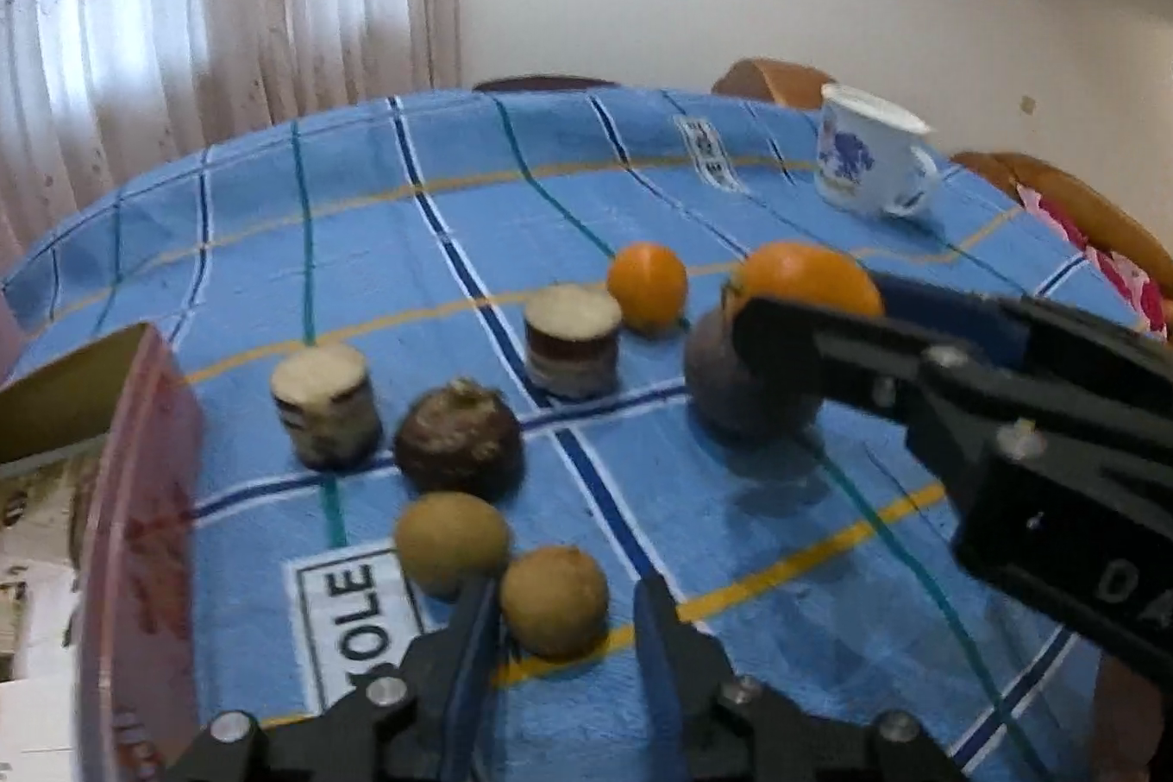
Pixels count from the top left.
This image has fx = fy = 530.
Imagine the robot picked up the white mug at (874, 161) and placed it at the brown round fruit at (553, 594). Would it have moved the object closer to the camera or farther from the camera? Closer
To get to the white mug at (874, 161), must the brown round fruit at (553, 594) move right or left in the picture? Right
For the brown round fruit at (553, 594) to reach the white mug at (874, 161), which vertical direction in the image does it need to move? Up
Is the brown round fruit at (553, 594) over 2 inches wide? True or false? False
